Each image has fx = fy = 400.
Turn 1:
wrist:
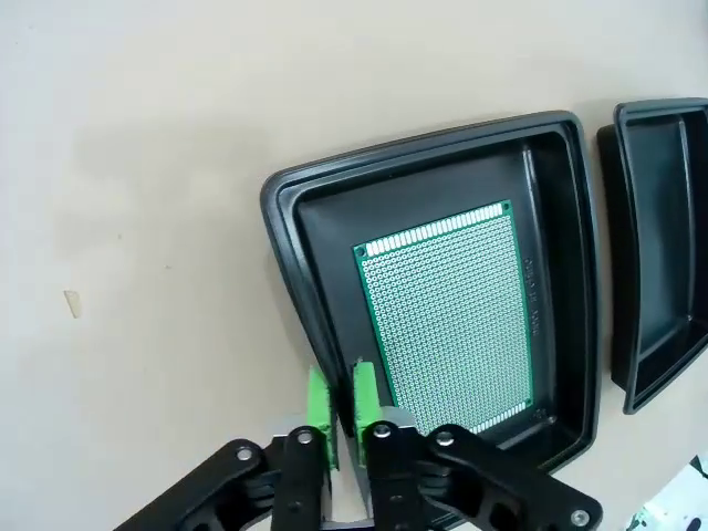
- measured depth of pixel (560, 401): 19.7cm
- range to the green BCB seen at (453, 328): 16.8cm
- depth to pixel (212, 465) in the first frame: 8.8cm
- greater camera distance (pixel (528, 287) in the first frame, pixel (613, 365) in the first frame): Pixel (613, 365) in the first frame
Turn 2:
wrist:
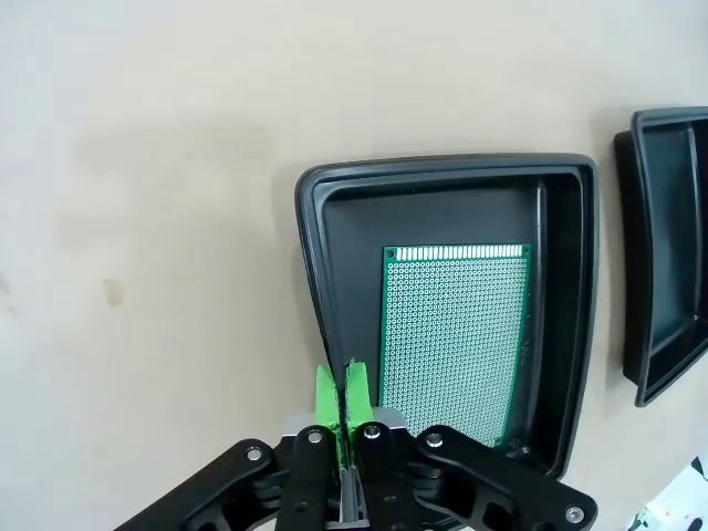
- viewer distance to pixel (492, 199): 16.4cm
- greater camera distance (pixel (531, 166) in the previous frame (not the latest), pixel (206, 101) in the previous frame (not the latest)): Pixel (531, 166) in the previous frame (not the latest)
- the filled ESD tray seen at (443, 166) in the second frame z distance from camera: 13.7cm
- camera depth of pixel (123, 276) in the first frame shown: 13.7cm
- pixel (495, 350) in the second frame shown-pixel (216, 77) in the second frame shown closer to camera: Pixel (216, 77) in the second frame shown
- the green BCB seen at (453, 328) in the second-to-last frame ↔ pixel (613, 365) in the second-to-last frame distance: 14.1cm
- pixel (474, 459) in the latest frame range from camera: 8.8cm
